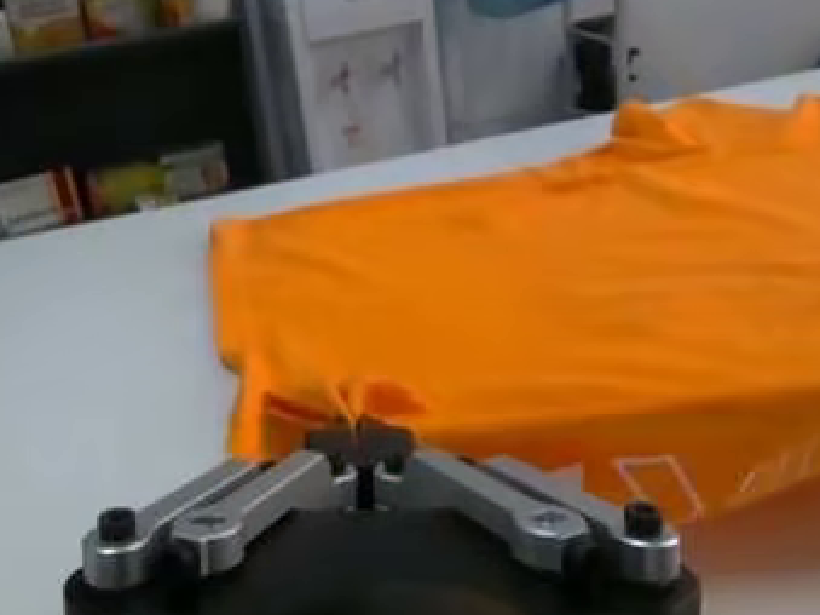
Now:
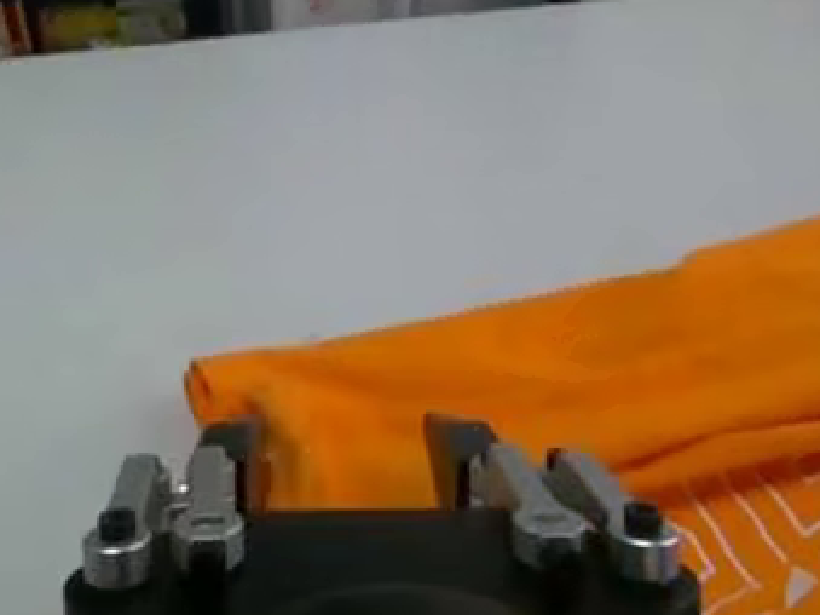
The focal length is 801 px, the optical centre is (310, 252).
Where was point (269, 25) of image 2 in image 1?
[307, 166]
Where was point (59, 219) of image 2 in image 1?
[60, 404]
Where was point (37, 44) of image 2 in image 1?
[87, 207]
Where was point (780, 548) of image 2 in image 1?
out of view
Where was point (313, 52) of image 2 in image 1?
[330, 195]
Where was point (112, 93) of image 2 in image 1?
[127, 259]
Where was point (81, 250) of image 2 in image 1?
[79, 439]
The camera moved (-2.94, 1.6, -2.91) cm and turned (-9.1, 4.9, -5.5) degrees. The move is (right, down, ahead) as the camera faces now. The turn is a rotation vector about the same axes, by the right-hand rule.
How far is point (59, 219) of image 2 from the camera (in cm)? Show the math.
Match in image 1: (60, 404)
Lens distortion: small
Without the rotation = (60, 404) rotated by (9.1, -4.9, 5.5) degrees = (-21, 250)
Disparity in x = -21 - 59 = -80 px
Pixels from centre = -21 - 310 = -331 px
Depth = (focal length * move right - pixels from centre * move ahead) / disparity = (801 * (-2.94) - (-331) * (-2.91)) / (-80) = (-2354.94 - 963.21) / (-80) = -3318.15 / (-80) = 41.5 cm
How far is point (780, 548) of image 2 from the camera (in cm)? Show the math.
Match in image 1: out of view, so can't triangulate
Depth: about 24.7 cm
